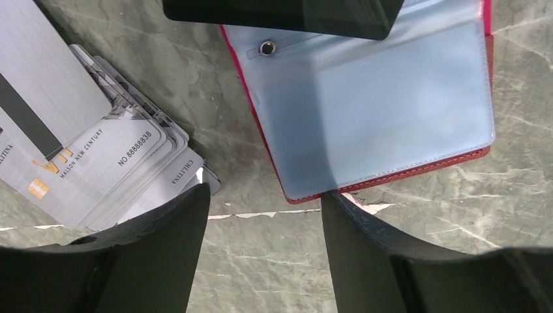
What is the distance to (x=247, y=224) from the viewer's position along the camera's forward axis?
166mm

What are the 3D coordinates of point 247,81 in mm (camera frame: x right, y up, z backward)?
(-12, 32, -116)

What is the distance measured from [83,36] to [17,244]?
0.15m

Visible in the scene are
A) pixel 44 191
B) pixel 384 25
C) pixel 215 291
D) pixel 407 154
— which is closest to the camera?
pixel 384 25

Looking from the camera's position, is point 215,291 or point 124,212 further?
point 215,291

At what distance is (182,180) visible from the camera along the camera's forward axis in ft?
0.48

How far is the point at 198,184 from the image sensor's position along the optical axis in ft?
0.48

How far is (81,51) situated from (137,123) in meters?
0.04

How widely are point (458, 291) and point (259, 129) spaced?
0.11 metres

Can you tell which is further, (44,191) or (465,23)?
(44,191)

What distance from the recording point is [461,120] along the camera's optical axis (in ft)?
0.39

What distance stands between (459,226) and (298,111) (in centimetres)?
12.2

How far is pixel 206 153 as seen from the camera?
14.5 cm

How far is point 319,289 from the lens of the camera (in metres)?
0.19

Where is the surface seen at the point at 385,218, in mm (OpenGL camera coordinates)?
(63, -34, -161)

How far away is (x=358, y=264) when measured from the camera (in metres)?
0.08

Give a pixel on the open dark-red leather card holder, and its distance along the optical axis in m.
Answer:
[372, 124], 0.120 m

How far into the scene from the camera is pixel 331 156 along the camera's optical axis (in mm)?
126
